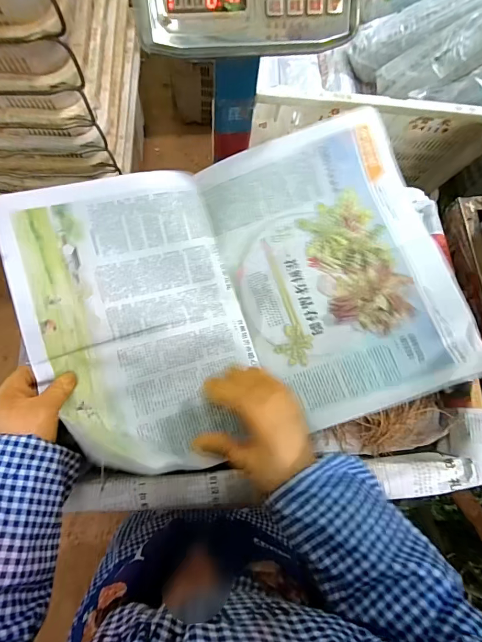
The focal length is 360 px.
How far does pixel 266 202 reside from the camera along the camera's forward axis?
51.1 centimetres

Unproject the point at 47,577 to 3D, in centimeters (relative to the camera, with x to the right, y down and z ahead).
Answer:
(-18.5, 24.5, 34.2)

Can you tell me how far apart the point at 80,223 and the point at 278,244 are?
0.863ft

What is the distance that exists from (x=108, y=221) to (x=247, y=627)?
0.428 m

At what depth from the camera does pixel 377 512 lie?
0.353 metres

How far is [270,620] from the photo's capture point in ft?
0.843

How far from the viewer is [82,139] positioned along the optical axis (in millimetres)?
850

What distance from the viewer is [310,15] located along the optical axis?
377mm

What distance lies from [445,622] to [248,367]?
28.7 cm

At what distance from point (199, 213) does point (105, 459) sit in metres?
0.331

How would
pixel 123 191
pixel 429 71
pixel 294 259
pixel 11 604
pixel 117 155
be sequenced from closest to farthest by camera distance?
1. pixel 11 604
2. pixel 123 191
3. pixel 294 259
4. pixel 429 71
5. pixel 117 155

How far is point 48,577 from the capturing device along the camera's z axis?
1.127 ft

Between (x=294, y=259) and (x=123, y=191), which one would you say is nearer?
(x=123, y=191)

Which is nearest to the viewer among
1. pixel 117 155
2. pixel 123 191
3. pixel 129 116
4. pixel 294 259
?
pixel 123 191

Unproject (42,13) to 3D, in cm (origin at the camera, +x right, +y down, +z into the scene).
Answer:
(-33.0, -51.0, 57.7)

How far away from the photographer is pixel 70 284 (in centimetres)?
43.8

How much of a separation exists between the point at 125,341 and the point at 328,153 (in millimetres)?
377

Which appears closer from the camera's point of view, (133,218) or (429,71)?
(133,218)

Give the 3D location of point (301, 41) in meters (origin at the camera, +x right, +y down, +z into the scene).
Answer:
(0.064, -0.303, 0.387)

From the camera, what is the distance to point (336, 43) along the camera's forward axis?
398mm

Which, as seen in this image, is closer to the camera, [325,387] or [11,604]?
[11,604]

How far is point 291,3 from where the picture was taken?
370 millimetres
